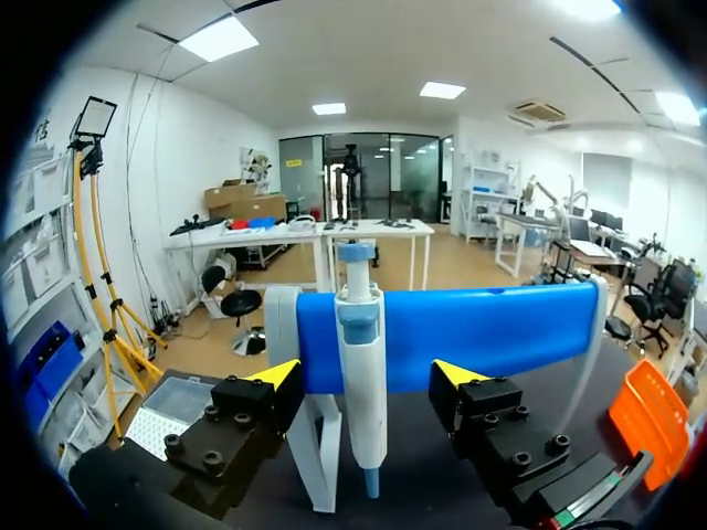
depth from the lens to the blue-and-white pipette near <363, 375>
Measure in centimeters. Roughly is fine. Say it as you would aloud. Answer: eleven centimetres
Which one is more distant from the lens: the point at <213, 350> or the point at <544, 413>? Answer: the point at <213, 350>
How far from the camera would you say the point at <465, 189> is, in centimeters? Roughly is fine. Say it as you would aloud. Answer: four hundred centimetres
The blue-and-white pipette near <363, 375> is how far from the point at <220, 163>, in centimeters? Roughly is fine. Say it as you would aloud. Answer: three hundred seventy-six centimetres
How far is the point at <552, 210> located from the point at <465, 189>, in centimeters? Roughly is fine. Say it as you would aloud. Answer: two hundred thirty-three centimetres
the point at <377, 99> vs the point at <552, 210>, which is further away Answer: the point at <377, 99>
